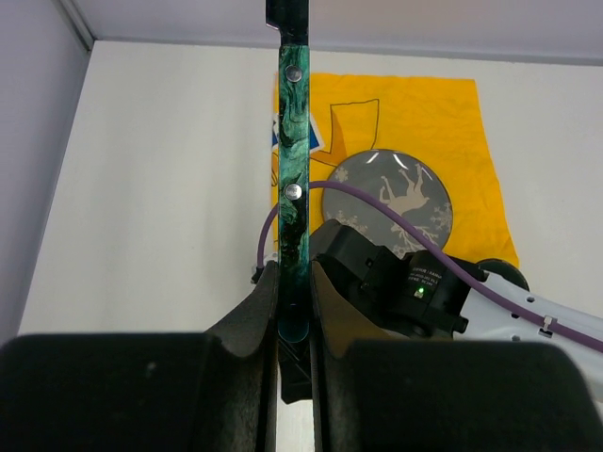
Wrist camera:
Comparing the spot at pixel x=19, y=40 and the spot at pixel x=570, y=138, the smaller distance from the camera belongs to the spot at pixel x=19, y=40.
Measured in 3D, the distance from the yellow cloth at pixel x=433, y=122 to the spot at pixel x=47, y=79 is 0.666 metres.
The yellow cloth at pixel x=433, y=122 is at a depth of 0.669 metres.
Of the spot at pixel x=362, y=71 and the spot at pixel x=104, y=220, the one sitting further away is the spot at pixel x=362, y=71.
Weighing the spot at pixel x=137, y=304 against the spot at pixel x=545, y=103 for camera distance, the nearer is the spot at pixel x=137, y=304.
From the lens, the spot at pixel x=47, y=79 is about 0.605 metres away.
